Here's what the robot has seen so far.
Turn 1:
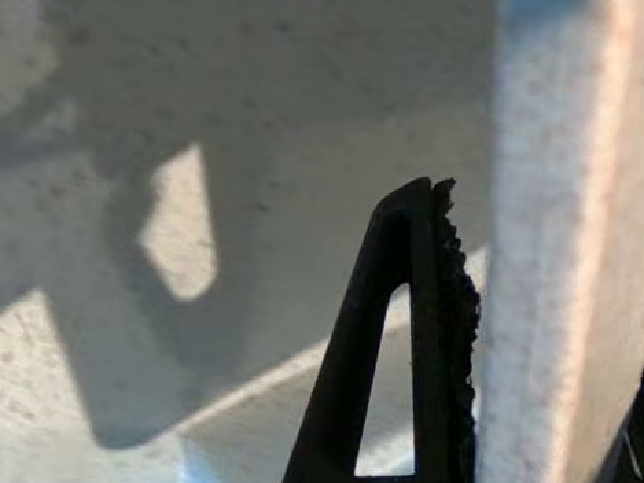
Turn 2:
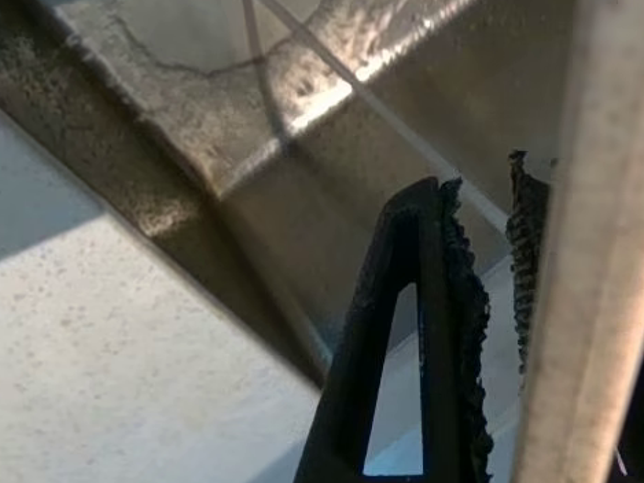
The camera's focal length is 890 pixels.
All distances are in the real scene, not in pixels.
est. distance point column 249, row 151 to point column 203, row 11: 132 mm
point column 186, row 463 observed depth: 522 mm
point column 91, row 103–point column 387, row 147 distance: 220 mm
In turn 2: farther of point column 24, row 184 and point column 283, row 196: point column 283, row 196
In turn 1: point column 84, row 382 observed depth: 252 mm
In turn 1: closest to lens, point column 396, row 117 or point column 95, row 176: point column 95, row 176
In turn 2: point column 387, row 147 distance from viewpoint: 673 mm
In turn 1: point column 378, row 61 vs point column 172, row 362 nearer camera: point column 378, row 61
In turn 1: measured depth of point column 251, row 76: 214 mm
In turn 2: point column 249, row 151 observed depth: 691 mm
